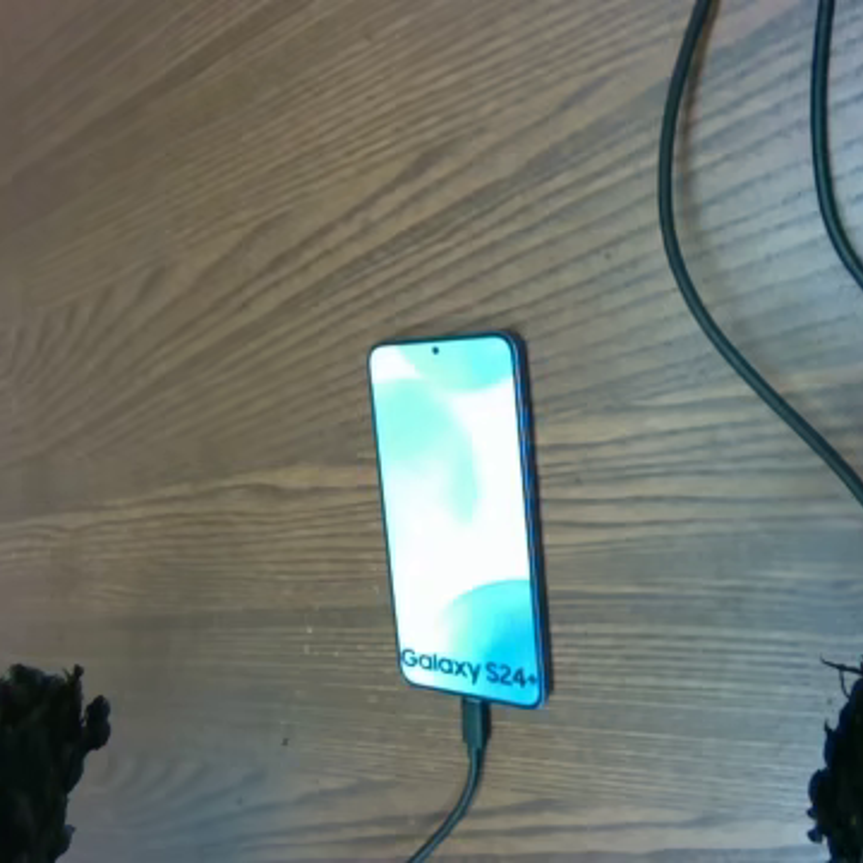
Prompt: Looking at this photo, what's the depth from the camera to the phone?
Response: Roughly 32.6 centimetres

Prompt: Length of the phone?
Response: Roughly 15.7 centimetres

